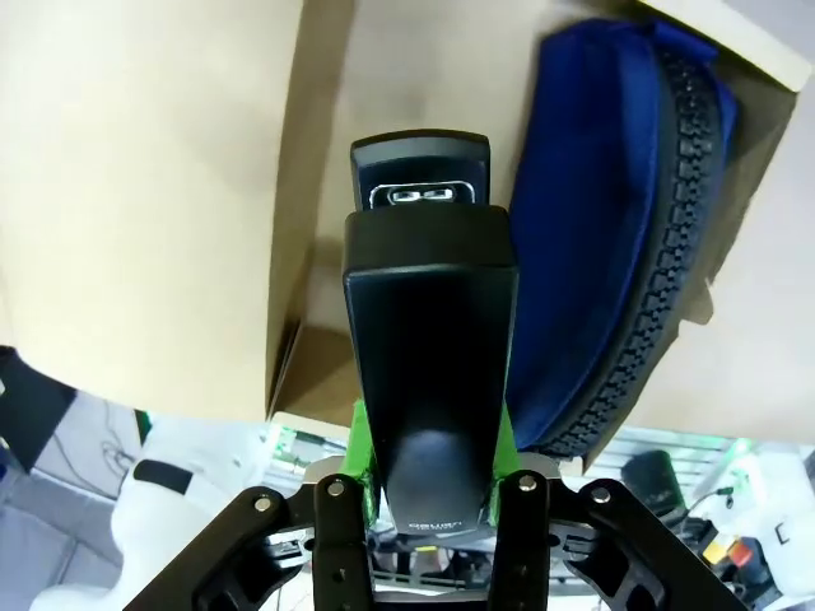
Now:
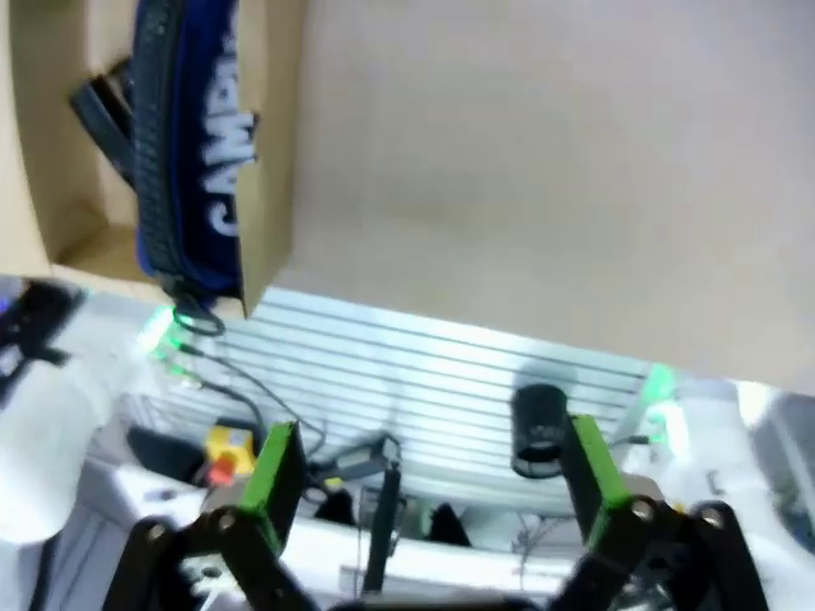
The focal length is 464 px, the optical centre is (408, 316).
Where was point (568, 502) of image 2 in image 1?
hidden
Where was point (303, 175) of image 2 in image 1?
hidden
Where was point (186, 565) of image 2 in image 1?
on the gripper
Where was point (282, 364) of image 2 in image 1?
hidden
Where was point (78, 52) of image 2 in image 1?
[333, 74]
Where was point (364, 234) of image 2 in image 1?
hidden
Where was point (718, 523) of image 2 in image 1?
on the gripper
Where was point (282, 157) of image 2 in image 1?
hidden
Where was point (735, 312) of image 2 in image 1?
out of view
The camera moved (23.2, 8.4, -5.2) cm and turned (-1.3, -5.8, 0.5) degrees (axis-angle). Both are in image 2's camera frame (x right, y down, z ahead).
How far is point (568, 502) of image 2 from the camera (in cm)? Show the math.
Match in image 1: hidden, so can't triangulate
Estimated depth ≈ 74.9 cm
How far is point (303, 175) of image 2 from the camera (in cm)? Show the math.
Match in image 1: hidden, so can't triangulate
Estimated depth ≈ 31.0 cm
